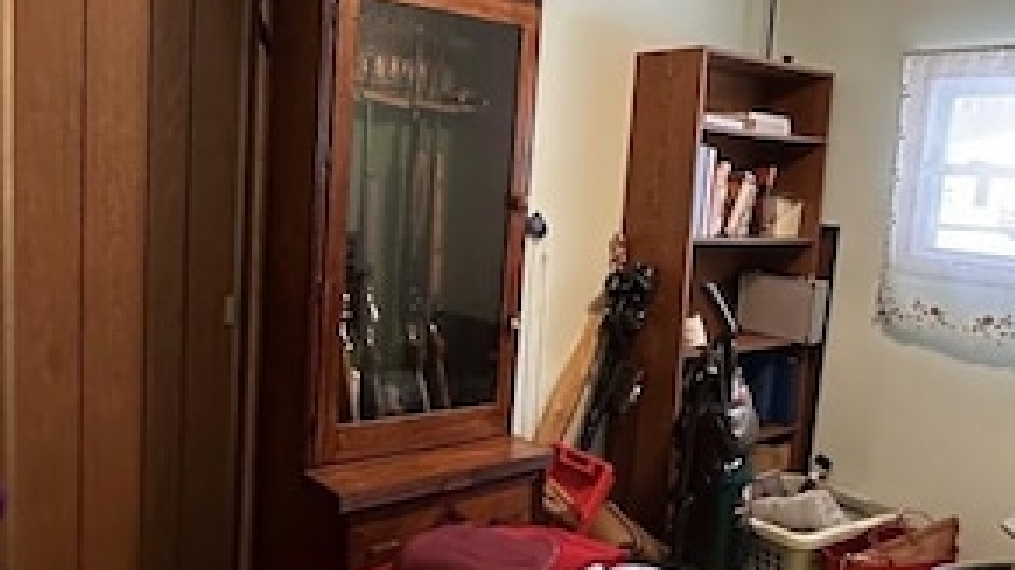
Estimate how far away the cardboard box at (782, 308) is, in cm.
338.3
